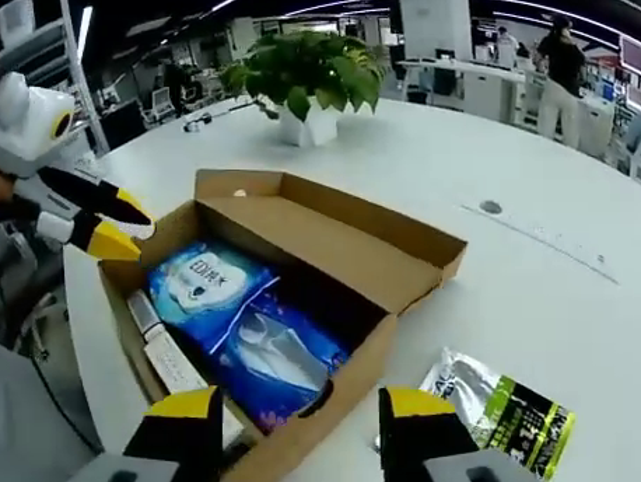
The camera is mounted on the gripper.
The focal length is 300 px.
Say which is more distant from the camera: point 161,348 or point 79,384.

Probably point 79,384.

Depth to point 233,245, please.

It's roughly 32.7 centimeters from the lens.

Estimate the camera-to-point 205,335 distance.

Approximately 22.8 centimeters.

